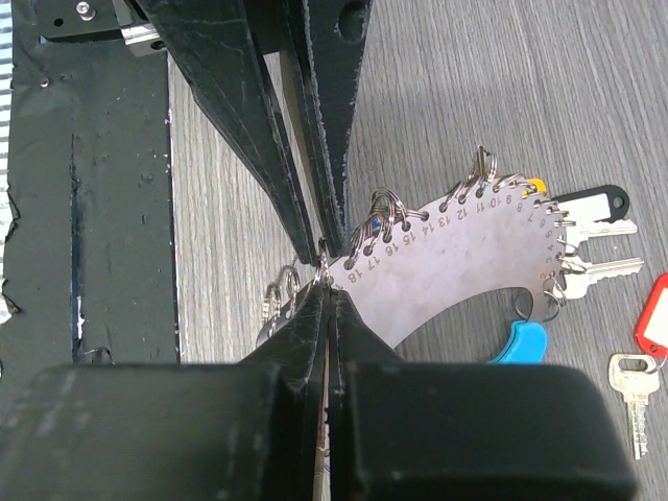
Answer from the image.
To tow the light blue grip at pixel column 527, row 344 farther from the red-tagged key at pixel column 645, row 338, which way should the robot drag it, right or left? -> left
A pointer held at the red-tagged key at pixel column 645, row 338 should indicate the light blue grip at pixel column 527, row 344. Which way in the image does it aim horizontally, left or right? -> left
